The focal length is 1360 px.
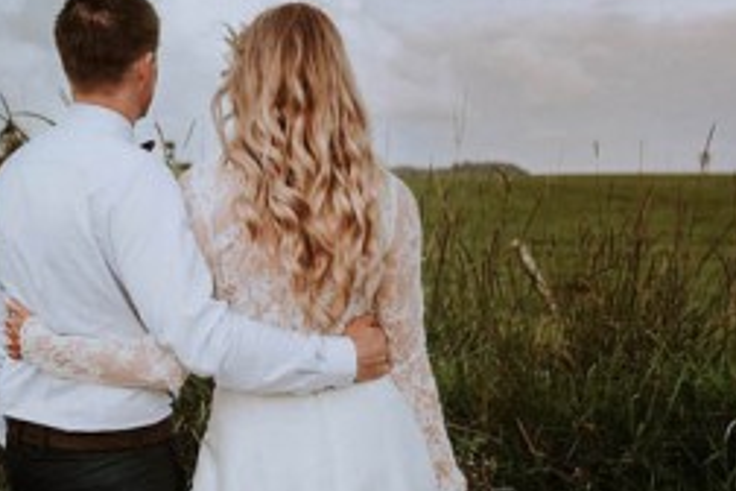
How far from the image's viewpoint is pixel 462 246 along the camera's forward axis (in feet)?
20.9

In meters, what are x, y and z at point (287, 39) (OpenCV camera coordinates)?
(-0.18, -0.47, 3.07)

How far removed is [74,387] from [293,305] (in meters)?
0.56

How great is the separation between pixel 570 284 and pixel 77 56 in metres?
3.10

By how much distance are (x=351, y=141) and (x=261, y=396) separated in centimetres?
65

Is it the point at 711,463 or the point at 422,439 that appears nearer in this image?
the point at 422,439

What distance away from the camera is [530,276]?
5.96m

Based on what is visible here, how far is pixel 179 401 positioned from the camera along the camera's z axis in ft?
16.0

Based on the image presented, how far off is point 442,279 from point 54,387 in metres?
3.35

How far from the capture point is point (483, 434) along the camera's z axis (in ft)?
15.9

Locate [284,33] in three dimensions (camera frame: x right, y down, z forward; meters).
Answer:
(-0.19, -0.48, 3.07)

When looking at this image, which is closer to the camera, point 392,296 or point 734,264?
point 392,296

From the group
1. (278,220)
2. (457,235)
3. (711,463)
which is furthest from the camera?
(457,235)

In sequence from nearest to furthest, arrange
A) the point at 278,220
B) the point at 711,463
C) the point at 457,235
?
the point at 278,220 → the point at 711,463 → the point at 457,235

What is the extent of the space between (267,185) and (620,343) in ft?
8.67

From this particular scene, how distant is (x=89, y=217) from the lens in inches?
120

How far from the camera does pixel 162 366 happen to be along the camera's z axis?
10.3ft

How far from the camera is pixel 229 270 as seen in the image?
3.16 metres

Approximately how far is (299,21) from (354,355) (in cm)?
77

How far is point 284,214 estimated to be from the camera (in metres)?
3.04

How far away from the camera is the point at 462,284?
6.12 metres

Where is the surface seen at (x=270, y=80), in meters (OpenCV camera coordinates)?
(-0.22, -0.37, 3.06)

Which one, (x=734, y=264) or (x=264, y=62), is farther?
(x=734, y=264)
